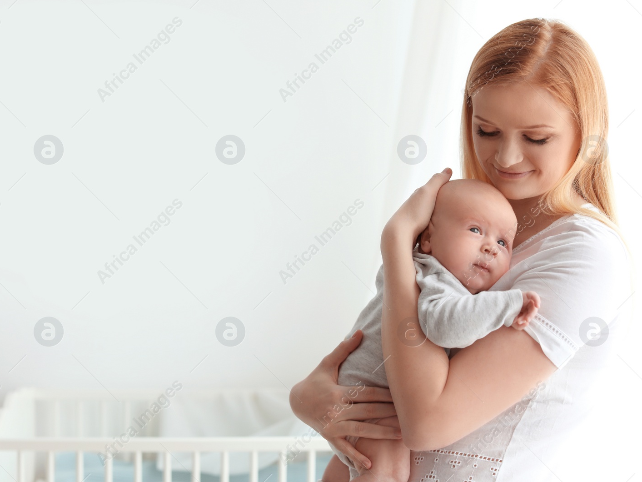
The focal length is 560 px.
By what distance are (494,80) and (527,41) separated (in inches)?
3.6

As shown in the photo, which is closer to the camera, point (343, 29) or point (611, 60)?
point (611, 60)

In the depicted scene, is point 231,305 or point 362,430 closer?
point 362,430

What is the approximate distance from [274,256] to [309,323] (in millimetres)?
403

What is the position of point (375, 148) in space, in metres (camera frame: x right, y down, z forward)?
(0.27, -0.46, 2.82)

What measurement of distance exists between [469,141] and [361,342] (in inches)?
18.6

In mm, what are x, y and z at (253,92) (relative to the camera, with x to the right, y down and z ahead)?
(-328, -721, 2739)

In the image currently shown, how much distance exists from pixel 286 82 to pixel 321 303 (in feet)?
3.68

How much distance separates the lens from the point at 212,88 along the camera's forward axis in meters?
2.72

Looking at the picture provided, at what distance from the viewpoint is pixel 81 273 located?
107 inches

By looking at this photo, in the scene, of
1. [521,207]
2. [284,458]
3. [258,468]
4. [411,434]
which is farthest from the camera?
[258,468]

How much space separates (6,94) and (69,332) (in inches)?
45.4

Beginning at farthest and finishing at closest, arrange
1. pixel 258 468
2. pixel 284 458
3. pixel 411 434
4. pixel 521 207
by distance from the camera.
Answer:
pixel 258 468 > pixel 284 458 > pixel 521 207 > pixel 411 434

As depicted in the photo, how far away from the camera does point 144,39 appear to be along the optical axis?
2662mm

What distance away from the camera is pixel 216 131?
8.97ft

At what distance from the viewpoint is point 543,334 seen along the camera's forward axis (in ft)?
2.56

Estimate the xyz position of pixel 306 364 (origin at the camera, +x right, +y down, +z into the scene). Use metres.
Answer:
(-0.07, 0.65, 2.95)

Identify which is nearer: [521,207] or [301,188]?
[521,207]

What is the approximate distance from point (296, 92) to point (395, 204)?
878mm

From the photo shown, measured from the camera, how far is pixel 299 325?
2.93 metres

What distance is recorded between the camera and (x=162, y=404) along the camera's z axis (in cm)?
272

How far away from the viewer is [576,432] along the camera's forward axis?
3.05 ft

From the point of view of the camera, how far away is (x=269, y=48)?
2.72 metres
